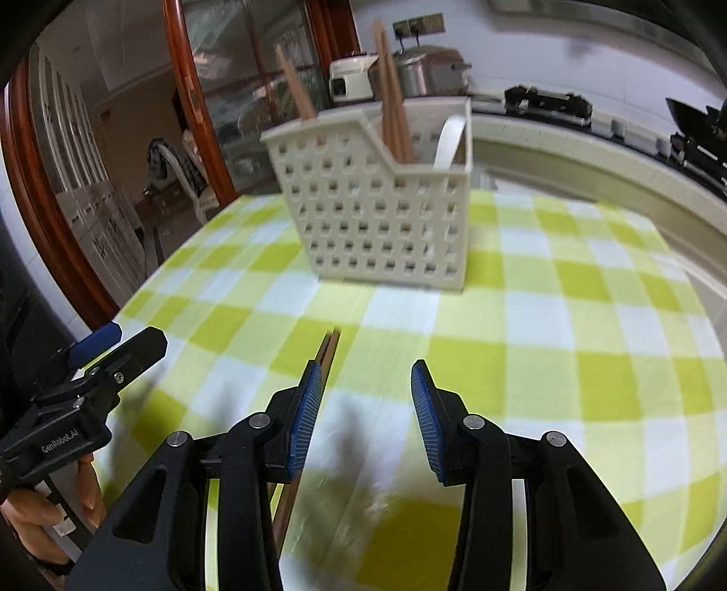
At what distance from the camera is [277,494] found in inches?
5.21

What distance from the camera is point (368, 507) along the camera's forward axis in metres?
0.12

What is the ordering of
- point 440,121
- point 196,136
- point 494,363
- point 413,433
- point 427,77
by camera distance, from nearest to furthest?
point 413,433
point 494,363
point 440,121
point 427,77
point 196,136

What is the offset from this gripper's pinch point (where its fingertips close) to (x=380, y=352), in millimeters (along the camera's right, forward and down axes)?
(10, 71, 0)

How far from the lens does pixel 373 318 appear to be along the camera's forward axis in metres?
0.23

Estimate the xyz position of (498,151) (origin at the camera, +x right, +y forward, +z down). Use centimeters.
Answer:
(24.4, 42.4, -27.5)

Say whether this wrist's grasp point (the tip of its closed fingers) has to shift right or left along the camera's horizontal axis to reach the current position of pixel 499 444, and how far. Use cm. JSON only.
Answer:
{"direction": "right", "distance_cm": 3.6}

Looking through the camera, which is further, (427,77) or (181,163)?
(181,163)

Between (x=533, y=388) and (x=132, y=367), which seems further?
(x=533, y=388)

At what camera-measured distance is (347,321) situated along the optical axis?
9.00 inches

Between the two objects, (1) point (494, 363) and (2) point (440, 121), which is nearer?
(1) point (494, 363)

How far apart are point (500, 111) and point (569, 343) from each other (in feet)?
1.86

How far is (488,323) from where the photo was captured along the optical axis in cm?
20.0

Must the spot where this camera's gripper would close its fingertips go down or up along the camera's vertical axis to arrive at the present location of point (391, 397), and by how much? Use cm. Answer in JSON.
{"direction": "down", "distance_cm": 2.5}

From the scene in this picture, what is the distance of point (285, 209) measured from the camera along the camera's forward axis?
441mm

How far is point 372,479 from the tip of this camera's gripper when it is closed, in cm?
6.4

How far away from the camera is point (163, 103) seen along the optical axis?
312.3 centimetres

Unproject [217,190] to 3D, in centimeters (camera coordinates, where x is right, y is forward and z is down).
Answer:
(-62.5, 100.0, -46.3)

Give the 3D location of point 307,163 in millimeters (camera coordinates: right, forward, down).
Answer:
(-42, 184, -100)

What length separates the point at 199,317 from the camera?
27.2 cm

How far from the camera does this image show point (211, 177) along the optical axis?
3.142ft

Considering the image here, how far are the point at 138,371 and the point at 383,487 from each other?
5.74 inches

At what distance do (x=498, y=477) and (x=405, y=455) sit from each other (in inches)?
3.94

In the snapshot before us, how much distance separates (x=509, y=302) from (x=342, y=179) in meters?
0.16

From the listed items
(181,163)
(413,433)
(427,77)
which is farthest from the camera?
(181,163)

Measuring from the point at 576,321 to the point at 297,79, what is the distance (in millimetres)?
331

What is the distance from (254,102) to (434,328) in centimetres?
127.4
